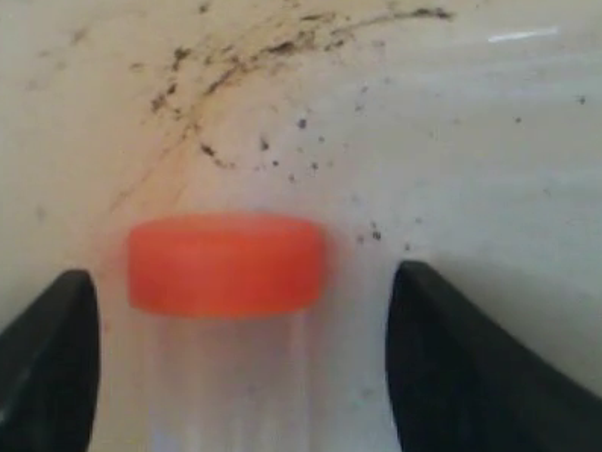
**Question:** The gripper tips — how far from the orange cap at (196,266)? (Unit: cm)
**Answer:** 1.5 cm

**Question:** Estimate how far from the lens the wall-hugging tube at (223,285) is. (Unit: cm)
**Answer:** 11.0 cm

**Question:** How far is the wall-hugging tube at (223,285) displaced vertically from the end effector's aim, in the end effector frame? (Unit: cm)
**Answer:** 1.1 cm up

